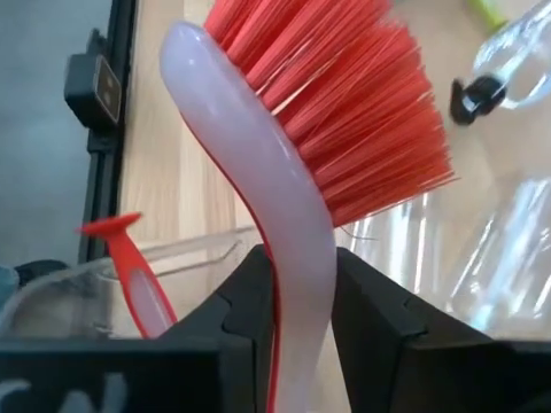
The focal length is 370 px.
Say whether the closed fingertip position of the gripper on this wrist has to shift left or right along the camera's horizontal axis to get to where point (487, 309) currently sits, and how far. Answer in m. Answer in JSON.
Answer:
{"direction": "right", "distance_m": 0.150}

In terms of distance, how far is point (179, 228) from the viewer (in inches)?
11.89

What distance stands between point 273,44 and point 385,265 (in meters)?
0.245

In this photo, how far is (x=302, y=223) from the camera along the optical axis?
8.4 centimetres

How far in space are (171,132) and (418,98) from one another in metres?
0.295

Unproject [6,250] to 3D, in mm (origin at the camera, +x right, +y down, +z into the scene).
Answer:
(-788, 129, 1057)

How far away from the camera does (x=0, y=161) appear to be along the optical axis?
117.2 cm

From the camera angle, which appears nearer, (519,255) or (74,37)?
(519,255)

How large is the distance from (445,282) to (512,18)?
0.343 metres

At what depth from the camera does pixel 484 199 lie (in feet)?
1.063

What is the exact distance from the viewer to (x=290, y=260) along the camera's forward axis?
0.086 m

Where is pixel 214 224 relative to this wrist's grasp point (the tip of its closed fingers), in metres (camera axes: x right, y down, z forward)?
(-0.059, -0.004, 0.196)

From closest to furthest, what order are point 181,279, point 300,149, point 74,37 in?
point 300,149, point 181,279, point 74,37

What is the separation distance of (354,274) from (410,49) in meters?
0.050

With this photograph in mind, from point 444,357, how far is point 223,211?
0.877 ft

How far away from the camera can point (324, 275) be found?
0.089 metres

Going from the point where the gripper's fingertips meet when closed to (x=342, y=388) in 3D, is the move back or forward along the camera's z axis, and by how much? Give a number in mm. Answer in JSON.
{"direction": "forward", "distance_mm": 142}

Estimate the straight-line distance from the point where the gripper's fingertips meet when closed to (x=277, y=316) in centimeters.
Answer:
2.2

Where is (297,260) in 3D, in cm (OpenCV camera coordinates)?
(0.5, 1.3, 8.7)

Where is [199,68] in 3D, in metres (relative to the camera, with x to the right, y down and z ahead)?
(-0.016, -0.029, 0.076)

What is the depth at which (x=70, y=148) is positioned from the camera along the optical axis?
3.944 ft

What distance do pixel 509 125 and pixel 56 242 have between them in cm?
114.3

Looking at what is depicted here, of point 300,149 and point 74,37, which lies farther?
point 74,37

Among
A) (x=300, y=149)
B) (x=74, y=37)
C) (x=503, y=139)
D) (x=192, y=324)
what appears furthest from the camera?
(x=74, y=37)

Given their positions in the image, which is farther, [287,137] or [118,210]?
[118,210]

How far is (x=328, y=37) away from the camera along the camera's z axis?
7.6 cm

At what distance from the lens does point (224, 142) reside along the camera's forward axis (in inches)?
3.08
